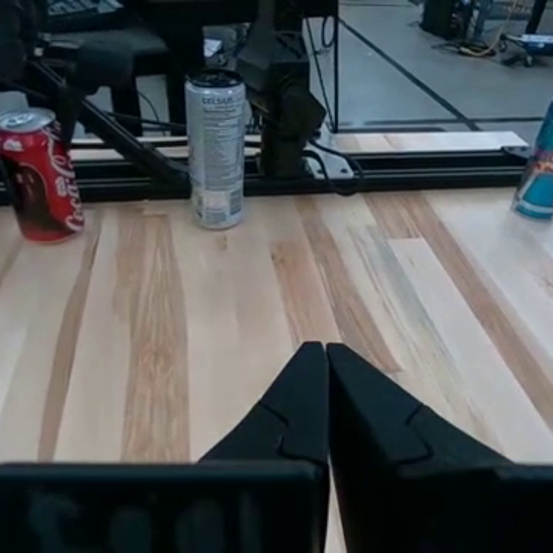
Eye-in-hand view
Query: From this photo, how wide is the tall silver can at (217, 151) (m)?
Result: 0.054m, roughly.
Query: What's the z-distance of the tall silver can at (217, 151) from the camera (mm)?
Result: About 492mm from the camera.
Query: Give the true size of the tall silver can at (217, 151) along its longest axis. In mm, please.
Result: I'd say 157mm.
